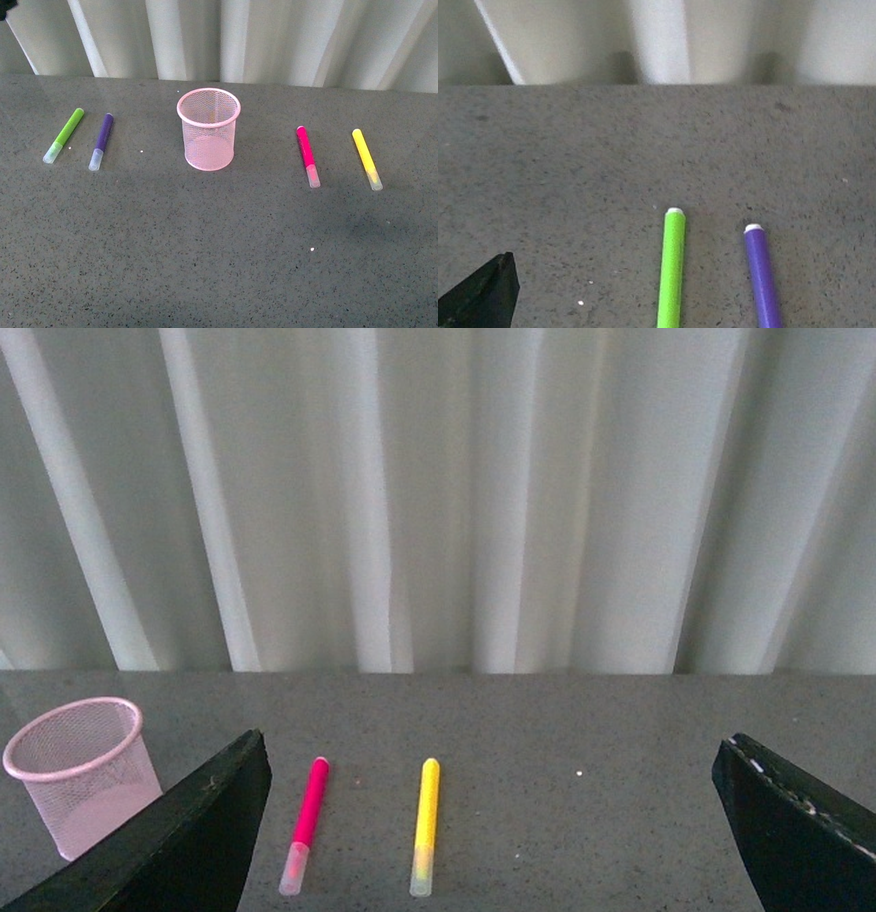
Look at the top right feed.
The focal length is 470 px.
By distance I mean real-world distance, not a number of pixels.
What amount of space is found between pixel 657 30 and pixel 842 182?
7.80 inches

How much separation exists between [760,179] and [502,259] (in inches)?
12.33

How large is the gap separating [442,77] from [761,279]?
0.38m

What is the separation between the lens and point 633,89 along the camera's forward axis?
17.83 inches

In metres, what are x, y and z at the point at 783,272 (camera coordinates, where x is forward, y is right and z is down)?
(0.342, 0.093, 0.080)

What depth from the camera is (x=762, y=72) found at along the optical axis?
0.46m

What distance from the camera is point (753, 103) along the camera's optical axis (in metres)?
0.43

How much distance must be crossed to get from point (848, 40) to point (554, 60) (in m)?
0.26

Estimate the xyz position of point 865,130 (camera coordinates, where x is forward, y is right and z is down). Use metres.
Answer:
(0.405, 0.181, -0.029)

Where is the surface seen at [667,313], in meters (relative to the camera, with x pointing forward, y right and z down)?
(0.321, 0.007, 0.104)

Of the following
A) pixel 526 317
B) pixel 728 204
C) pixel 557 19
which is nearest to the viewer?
pixel 526 317

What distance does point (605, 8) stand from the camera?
1.379 feet

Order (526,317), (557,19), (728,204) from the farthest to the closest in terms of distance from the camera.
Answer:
(557,19) > (728,204) > (526,317)

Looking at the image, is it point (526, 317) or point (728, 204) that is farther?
point (728, 204)

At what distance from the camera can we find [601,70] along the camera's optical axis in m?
0.48

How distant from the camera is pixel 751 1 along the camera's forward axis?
378 millimetres

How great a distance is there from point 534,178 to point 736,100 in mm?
197

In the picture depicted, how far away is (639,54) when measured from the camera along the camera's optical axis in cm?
44.4

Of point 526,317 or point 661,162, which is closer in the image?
point 526,317

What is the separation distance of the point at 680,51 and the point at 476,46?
22.2 centimetres

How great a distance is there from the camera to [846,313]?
1.057 ft

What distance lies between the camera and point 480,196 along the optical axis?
0.40m
